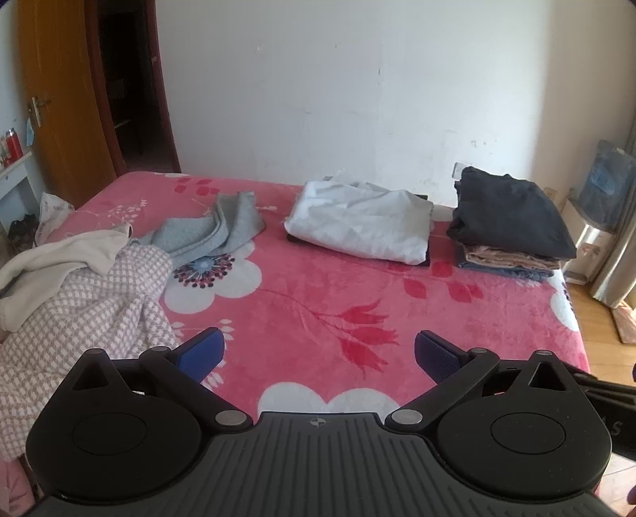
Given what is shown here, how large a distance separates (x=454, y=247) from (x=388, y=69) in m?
0.95

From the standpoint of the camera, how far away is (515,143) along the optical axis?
114.5 centimetres

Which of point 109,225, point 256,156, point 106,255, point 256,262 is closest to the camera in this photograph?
point 106,255

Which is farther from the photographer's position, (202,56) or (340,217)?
(202,56)

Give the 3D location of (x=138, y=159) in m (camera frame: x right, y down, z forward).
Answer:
(-1.715, -0.930, 2.243)

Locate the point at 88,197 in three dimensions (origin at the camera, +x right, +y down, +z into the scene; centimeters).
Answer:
(-171.3, -45.7, 161.5)

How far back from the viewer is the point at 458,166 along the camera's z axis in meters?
1.29

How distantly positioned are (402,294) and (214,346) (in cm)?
44.1

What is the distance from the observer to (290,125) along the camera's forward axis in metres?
1.41

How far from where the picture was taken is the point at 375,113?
126.0 centimetres

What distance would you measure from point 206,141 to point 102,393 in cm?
185.5

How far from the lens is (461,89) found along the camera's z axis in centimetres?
106.6

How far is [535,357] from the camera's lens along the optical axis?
0.269 feet

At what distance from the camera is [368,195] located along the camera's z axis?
0.68 m

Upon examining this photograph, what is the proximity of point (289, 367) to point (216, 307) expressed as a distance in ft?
0.58

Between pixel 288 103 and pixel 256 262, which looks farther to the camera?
pixel 288 103

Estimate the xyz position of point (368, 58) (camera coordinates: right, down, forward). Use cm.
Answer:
(20.3, -89.6, 108.5)

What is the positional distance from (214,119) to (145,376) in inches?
68.84

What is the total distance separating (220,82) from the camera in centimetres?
132.7

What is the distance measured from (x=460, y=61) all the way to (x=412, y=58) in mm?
217

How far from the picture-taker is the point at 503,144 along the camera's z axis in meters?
1.17

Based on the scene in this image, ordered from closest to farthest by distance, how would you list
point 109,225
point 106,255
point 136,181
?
point 106,255 < point 109,225 < point 136,181
